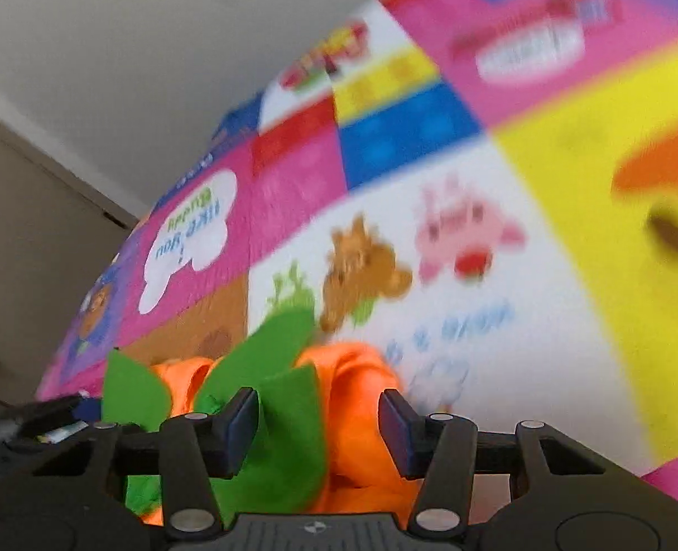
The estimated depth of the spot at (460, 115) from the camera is 24.9 cm.
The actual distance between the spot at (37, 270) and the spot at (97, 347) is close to 93.2 cm.
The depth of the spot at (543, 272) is 16.4 cm.
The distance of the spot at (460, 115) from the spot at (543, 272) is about 13.2 cm.
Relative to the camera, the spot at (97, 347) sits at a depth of 39.7 cm.
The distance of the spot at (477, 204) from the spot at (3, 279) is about 129.6 cm.
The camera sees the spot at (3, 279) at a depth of 95.0 cm.
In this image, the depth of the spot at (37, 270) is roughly 104.7 cm.
